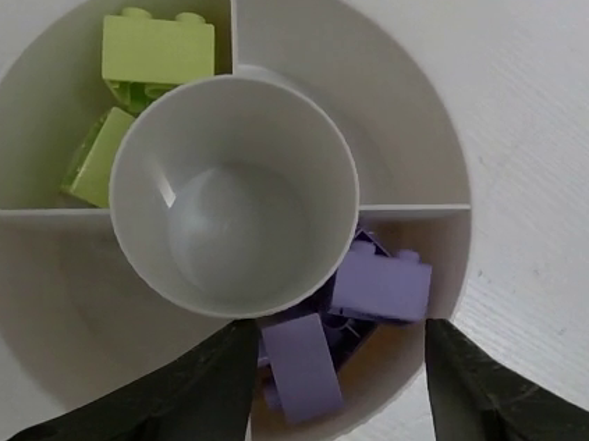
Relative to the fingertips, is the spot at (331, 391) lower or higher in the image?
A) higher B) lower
B) lower
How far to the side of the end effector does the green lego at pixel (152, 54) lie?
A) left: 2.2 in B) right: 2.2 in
A) left: 2.2 in
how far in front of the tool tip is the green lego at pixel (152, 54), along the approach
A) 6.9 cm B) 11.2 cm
A) 6.9 cm
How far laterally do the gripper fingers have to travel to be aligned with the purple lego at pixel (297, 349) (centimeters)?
left: 1.4 cm
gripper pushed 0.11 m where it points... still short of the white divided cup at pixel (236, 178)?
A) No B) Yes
A) No
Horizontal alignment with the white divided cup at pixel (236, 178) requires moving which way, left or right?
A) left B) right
A) left
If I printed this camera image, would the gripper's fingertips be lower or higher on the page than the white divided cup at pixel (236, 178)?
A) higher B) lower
B) lower
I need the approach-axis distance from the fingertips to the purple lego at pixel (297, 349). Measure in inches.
0.3 in
